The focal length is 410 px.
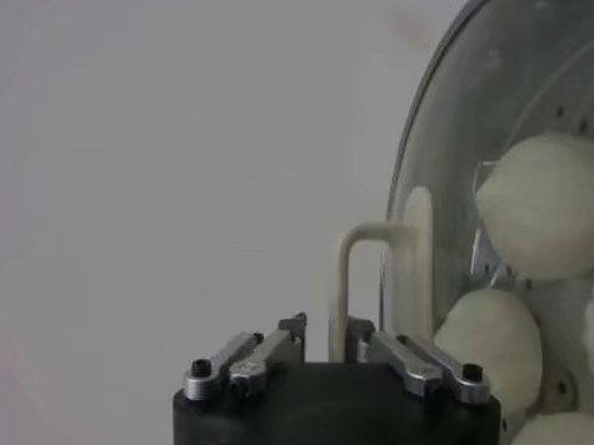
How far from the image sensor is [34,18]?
1.674 ft

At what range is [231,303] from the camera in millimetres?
480

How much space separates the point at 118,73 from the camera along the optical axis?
504mm

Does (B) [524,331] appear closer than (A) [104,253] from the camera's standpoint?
Yes

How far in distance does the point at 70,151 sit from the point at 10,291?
0.173 meters

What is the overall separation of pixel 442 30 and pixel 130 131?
15.93 inches

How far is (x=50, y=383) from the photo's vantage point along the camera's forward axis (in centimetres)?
46.5

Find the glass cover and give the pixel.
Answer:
[533,78]

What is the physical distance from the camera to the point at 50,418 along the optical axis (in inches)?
18.16

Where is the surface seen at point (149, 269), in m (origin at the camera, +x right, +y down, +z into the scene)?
(-0.171, 0.054, 0.481)

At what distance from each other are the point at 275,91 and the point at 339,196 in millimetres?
150

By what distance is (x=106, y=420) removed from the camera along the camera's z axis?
18.27 inches

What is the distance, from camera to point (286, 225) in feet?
1.600

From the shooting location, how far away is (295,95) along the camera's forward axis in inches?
19.76

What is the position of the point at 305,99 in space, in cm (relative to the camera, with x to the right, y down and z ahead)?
(1.1, -15.0, 50.1)

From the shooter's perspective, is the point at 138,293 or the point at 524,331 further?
the point at 138,293

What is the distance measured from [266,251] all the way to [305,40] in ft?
0.869
